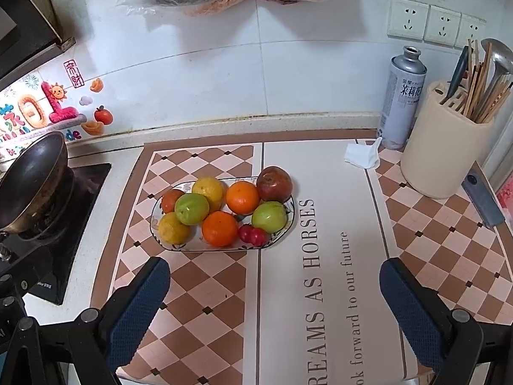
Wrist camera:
If the green apple located at (x=269, y=218) were stacked directly on top of the spray can located at (x=406, y=72), which way would the green apple located at (x=269, y=218) have to shift sideways in the image: left or right? Right
In a swap of the spray can located at (x=406, y=72) and the green apple located at (x=269, y=218), is the green apple located at (x=269, y=218)'s trip across the image toward the right or left? Right
